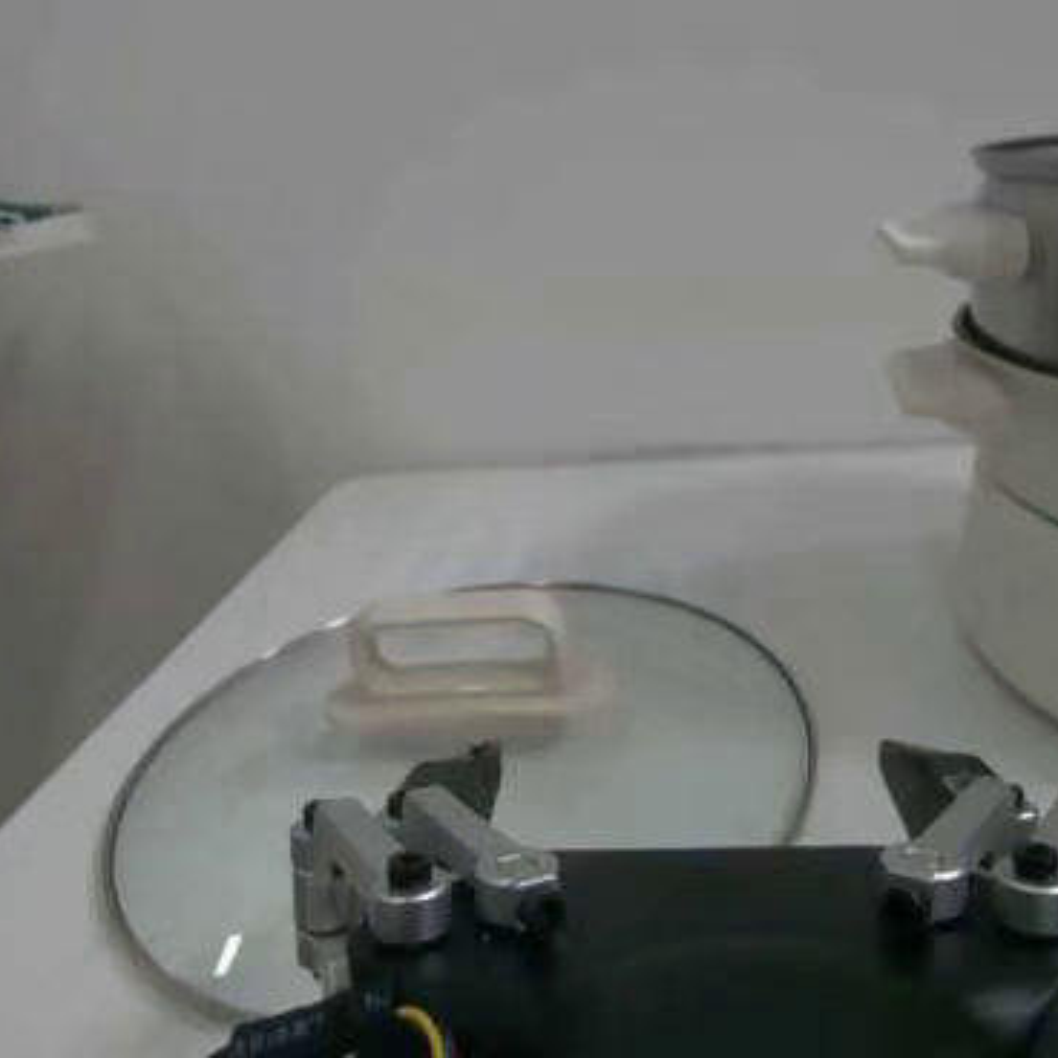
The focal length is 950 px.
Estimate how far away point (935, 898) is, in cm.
15.1
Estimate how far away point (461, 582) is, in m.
0.548
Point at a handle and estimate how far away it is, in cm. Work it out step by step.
Pixel: (953, 392)
Endpoints: (923, 416), (974, 361)
Span in pixels = sqrt((974 - 923)**2 + (416 - 361)**2) = 75 px
True span ~ 2.9 cm
Distance from the camera = focal length * true span / span in pixels = 950 * 2.9 / 75 = 36.7 cm
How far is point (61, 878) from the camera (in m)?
0.346
